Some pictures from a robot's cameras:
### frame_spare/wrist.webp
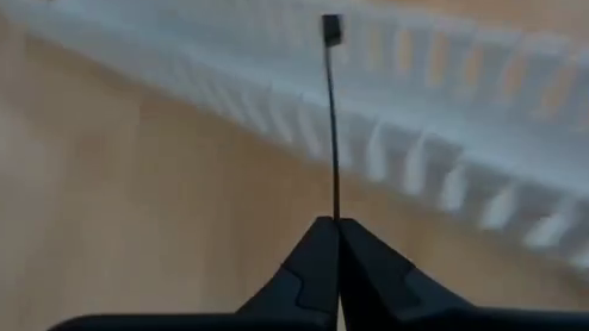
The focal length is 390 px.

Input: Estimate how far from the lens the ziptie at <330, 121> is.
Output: 5.6 in
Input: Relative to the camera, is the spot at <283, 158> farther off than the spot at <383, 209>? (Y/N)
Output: Y
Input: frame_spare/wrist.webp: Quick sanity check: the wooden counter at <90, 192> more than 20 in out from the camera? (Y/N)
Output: N
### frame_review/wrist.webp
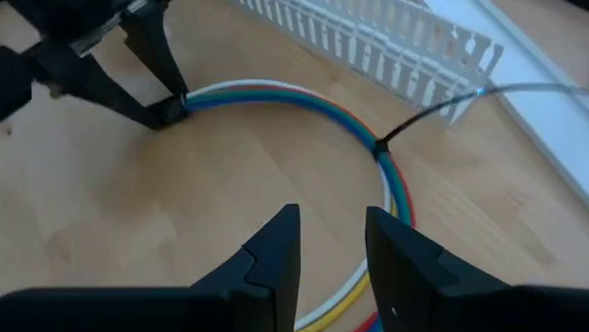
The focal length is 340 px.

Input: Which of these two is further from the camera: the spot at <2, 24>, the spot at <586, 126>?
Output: the spot at <2, 24>
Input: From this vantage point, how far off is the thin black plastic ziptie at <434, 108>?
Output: 9.8 in
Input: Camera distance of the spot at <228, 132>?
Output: 10.9 in
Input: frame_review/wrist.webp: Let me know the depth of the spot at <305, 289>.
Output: 8.2 in
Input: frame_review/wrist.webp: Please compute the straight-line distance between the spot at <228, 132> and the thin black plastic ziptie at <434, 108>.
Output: 6.4 in
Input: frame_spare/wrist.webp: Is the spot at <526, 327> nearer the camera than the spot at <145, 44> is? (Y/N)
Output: Y
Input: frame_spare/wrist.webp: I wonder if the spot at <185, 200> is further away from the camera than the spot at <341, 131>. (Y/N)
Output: Y
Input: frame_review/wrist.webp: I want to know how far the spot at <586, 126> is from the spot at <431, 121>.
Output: 4.0 in
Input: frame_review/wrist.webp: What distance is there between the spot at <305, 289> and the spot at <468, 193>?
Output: 4.9 in
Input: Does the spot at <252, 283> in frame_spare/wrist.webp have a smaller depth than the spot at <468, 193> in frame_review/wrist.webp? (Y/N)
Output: Y
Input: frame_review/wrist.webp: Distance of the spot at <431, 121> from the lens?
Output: 10.0 in
